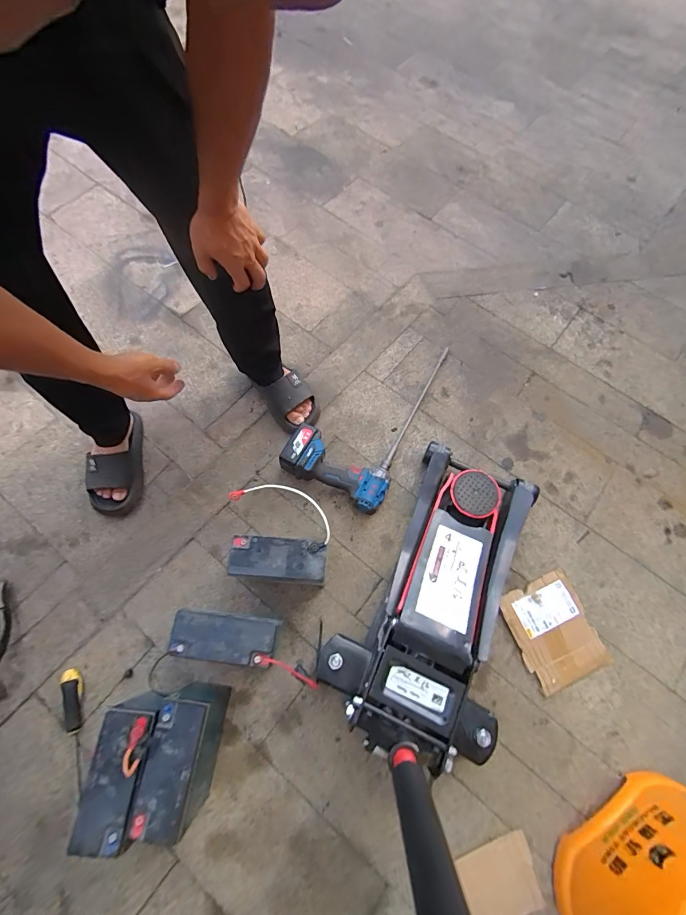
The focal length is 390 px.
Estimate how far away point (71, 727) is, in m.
0.716
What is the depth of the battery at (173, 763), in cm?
65.4
